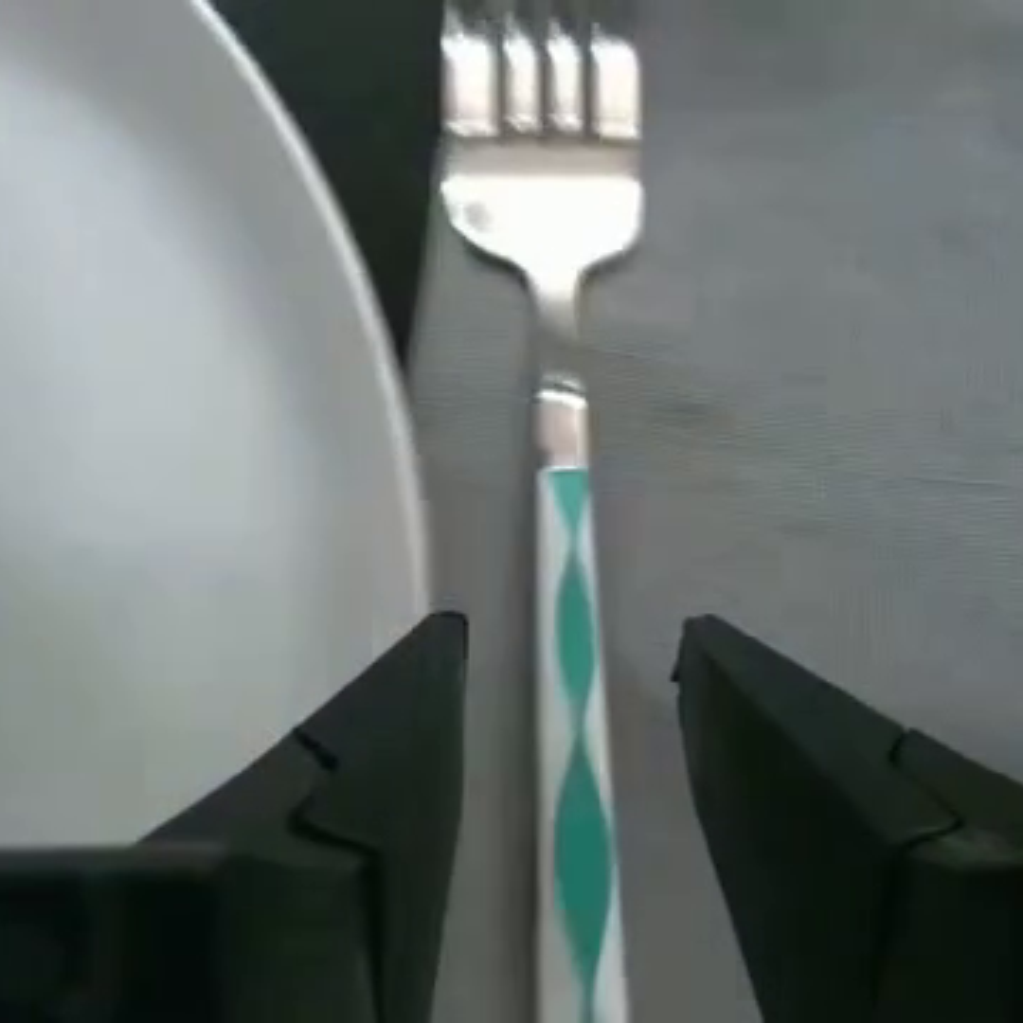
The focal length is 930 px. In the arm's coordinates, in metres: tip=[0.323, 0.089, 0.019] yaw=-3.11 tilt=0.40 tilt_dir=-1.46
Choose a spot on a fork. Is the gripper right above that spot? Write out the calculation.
Fork: pixel (544, 66)
Where the gripper would land: (584, 644)
Gap right in the image ~ -0.006 m
Gap up in the image ~ 0.088 m
Image right, in the arm's axes = (cos(yaw), sin(yaw)) = (cos(-3.11), sin(-3.11)) = (-1.000, -0.032)
Image up, in the arm's axes = (-sin(yaw), cos(yaw)) = (0.032, -1.000)
Move = gap right * image right + gap up * image up = -0.006 * (-1.000, -0.032) + 0.088 * (0.032, -1.000) = (0.009, -0.088) m
Goal = tip + move = (0.323, 0.089) + (0.009, -0.088) = (0.332, 0.001) m
Length of the move = sqrt(0.009**2 + (-0.088)**2) = 0.088 m
Lined up (within 0.02 m)? 0.088 >= 0.02, so no
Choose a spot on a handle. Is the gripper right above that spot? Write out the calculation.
Handle: pixel (581, 967)
Where the gripper would land: (584, 644)
Gap right in the image ~ 0.000 m
Gap up in the image ~ -0.045 m
Image right, in the arm's axes = (cos(yaw), sin(yaw)) = (cos(-3.11), sin(-3.11)) = (-1.000, -0.032)
Image up, in the arm's axes = (-sin(yaw), cos(yaw)) = (0.032, -1.000)
Move = gap right * image right + gap up * image up = 0.000 * (-1.000, -0.032) + (-0.045) * (0.032, -1.000) = (-0.001, 0.045) m
Goal = tip + move = (0.323, 0.089) + (-0.001, 0.045) = (0.322, 0.134) m
Length of the move = sqrt((-0.001)**2 + 0.045**2) = 0.045 m
Lined up (within 0.02 m)? 0.045 >= 0.02, so no
